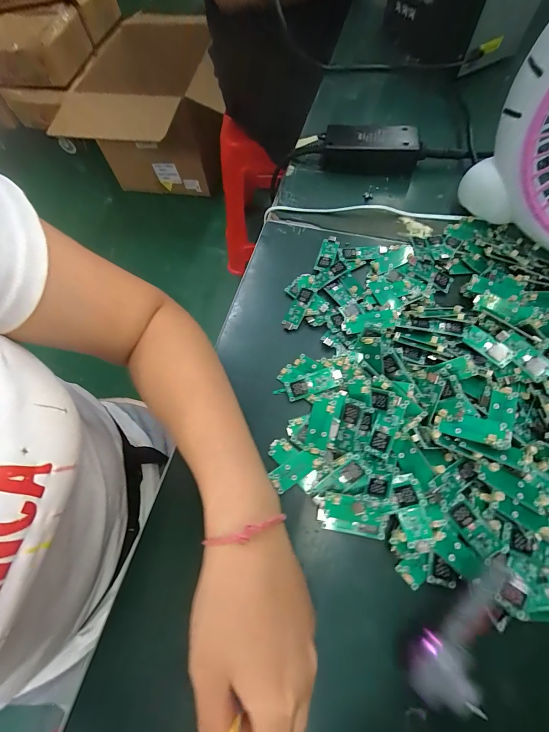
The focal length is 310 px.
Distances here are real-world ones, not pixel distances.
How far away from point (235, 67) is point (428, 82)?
0.424m

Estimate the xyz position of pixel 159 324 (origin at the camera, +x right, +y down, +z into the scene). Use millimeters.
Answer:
(-95, -35, 257)

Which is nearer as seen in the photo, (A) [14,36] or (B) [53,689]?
(B) [53,689]

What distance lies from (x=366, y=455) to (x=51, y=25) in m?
1.708

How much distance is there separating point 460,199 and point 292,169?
0.210 m

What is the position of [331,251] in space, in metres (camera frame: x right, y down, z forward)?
(0.065, -0.130, 0.350)

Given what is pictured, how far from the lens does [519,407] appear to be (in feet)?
0.826

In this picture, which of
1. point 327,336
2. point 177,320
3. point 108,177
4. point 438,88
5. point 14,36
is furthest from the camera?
point 108,177

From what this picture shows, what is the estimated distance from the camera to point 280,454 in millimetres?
268

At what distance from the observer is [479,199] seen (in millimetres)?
350

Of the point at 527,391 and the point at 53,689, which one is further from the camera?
the point at 53,689

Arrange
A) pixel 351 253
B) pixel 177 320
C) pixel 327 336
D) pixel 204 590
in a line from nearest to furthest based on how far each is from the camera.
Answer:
pixel 204 590
pixel 177 320
pixel 327 336
pixel 351 253

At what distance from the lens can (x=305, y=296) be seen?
1.048 feet

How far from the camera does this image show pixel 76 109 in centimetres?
117.6

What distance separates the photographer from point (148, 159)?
133.1 cm

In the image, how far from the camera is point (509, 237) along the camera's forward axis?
1.095 feet

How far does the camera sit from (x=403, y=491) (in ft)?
0.750

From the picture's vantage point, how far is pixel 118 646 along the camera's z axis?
31.9 centimetres

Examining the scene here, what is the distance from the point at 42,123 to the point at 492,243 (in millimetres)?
1784

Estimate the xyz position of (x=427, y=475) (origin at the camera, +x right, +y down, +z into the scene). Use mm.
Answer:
(118, 84, 238)

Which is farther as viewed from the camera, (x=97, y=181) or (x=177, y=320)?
(x=97, y=181)

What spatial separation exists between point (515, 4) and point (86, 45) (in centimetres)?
150.2

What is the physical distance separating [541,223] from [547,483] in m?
0.240
